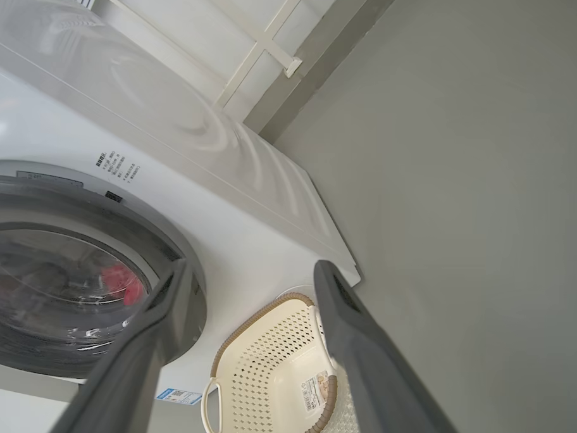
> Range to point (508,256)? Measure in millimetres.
478 mm
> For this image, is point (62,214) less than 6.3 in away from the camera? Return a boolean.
False
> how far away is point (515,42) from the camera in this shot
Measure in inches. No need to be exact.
26 in
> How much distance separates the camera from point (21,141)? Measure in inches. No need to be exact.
13 in
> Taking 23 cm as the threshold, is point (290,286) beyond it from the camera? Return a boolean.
True
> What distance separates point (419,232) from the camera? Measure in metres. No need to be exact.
0.60 m
